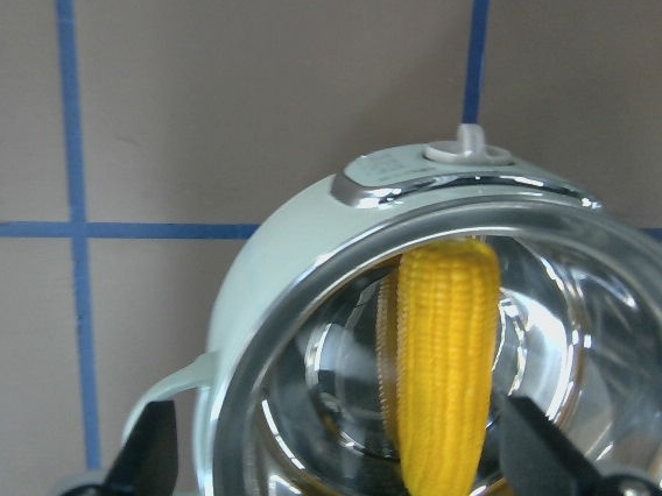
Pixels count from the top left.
**Question:** Within 4 centimetres, is the end effector aimed at the corn @ (x=448, y=277)? Answer yes or no.
**Answer:** no

**Question:** would 3 centimetres of forward travel leave the gripper short of the corn @ (x=448, y=277)
Answer yes or no.
**Answer:** yes

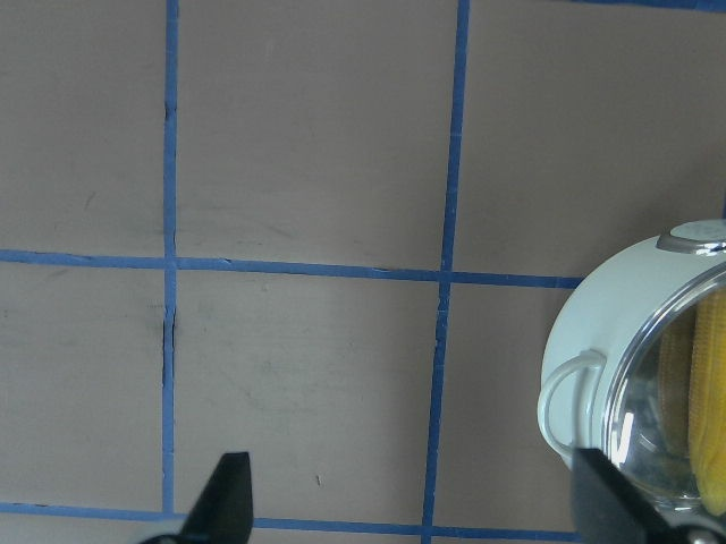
**Question:** would 50 centimetres of forward travel leave the gripper short of the corn @ (x=707, y=393)
Answer yes or no.
**Answer:** no

